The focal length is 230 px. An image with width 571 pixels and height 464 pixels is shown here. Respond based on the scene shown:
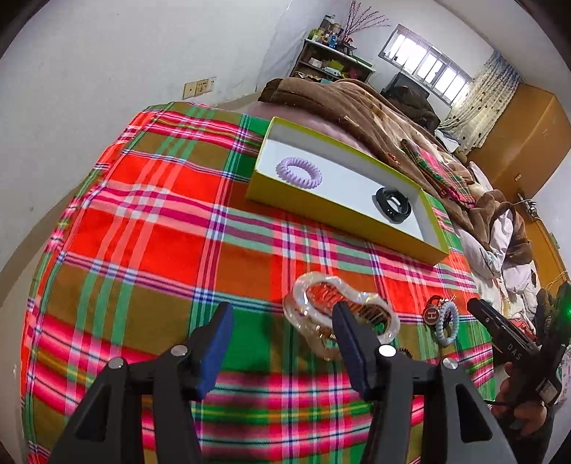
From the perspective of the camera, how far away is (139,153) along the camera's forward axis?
7.90 inches

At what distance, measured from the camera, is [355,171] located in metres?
0.343

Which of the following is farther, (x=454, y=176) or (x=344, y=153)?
(x=454, y=176)

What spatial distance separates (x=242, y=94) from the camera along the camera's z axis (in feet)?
4.648

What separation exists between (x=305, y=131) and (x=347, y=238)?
0.570 feet

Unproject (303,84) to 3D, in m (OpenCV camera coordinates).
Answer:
(0.046, -0.373, 0.484)

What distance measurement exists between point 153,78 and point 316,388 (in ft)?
3.503

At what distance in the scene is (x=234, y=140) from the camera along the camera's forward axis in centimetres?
27.5

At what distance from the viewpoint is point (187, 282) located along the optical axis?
14.6 centimetres

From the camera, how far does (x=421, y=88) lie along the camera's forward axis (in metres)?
1.798

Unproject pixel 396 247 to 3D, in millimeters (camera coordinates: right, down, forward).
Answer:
(135, 18, 253)

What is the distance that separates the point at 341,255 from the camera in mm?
218

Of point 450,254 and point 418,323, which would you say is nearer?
point 418,323

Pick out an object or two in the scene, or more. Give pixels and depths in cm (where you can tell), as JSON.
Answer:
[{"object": "plaid cloth", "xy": [145, 223], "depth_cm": 15.6}, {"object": "small round charm", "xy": [431, 315], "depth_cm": 20.7}, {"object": "pale blue spiral hair tie", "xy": [447, 322]}]

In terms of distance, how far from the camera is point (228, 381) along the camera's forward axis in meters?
0.118

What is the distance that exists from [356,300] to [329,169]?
0.213m

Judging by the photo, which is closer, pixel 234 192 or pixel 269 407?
pixel 269 407

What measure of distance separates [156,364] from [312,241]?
0.175 m
